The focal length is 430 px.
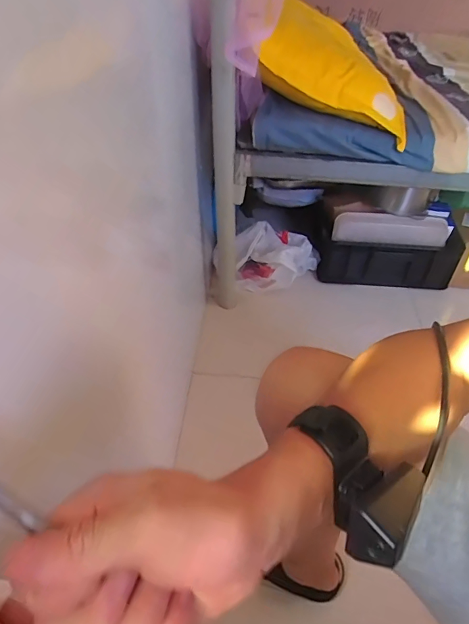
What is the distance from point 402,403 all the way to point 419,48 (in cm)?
138.4

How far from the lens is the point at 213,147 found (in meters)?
0.98

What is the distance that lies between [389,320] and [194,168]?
0.71 metres

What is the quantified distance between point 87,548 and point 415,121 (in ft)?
3.07

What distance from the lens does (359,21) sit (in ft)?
4.61

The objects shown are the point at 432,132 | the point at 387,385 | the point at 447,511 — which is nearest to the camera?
the point at 387,385

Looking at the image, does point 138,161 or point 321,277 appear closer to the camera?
point 138,161

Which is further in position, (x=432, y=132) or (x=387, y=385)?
(x=432, y=132)

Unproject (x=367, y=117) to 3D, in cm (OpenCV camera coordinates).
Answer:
(26.7, -39.0, 82.6)

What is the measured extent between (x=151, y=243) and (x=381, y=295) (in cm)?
70.5

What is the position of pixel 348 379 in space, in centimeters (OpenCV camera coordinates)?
(8.7, 5.2, 32.5)

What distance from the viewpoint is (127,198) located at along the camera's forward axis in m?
1.16

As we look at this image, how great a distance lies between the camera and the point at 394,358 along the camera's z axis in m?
0.34

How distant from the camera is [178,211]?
45.36 inches

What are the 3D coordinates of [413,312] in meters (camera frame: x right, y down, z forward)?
(0.542, 0.000, 1.275)

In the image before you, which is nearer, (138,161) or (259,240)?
(138,161)

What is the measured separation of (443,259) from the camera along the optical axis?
1186 millimetres

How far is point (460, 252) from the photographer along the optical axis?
1175 mm

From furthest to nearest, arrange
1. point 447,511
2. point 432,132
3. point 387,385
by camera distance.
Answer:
point 432,132, point 447,511, point 387,385

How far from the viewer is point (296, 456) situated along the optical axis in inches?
9.88

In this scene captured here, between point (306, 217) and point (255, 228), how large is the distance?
0.961ft

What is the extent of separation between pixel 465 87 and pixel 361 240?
49.3cm

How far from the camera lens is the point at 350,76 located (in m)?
0.84
